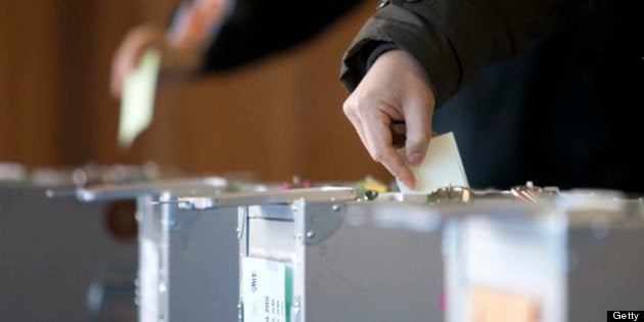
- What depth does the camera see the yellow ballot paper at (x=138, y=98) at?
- 161.4 cm
